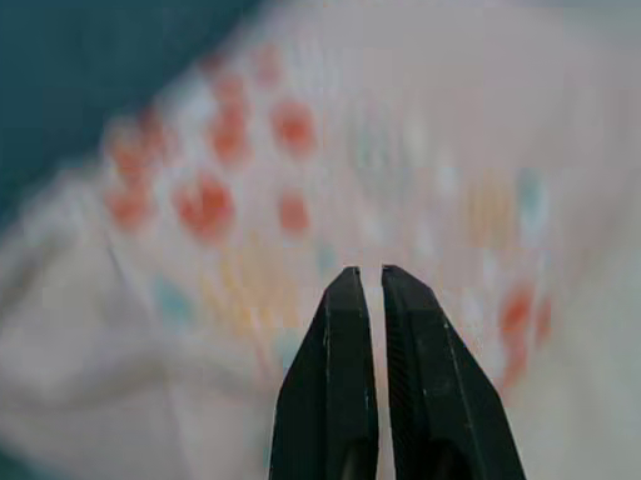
The depth of the point at (410,471) is 7.7 centimeters.
The Euclidean distance from the point at (384,113) to the point at (553,374) measures 20.9 centimeters.
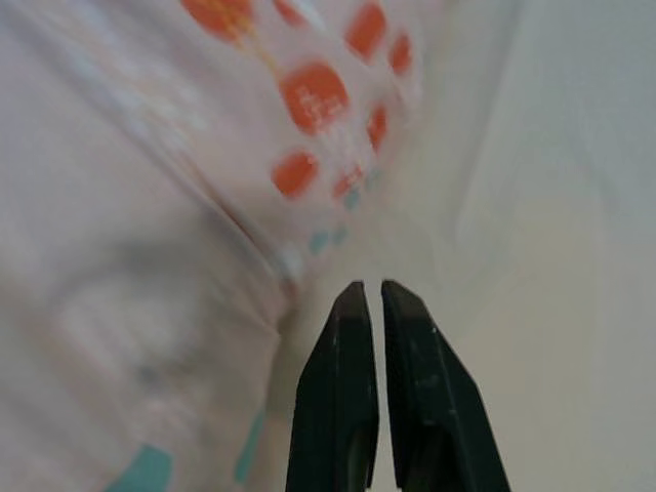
The depth of the point at (617,199) is 28.9 centimeters.
The Euclidean distance from the point at (372,396) to the point at (442,204) measures 24.8 centimeters.
